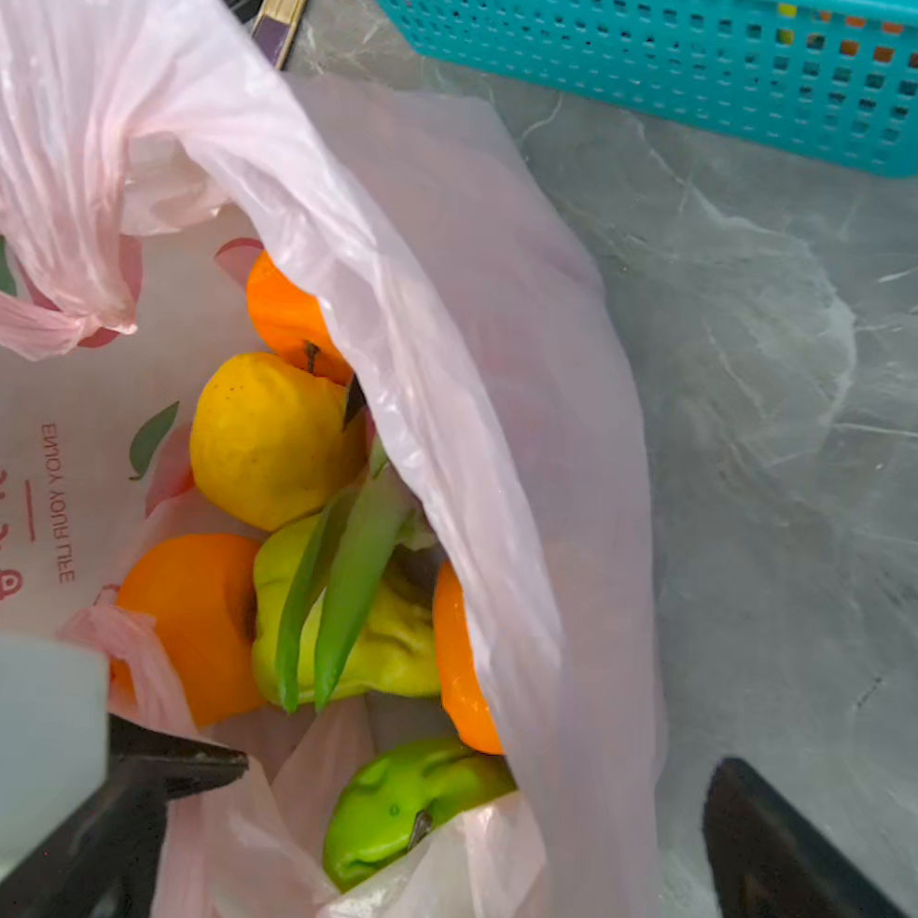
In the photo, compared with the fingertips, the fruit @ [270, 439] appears higher.
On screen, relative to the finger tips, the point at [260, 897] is lower.
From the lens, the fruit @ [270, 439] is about 25cm away.
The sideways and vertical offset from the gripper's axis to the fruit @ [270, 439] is 6cm to the left and 3cm down.
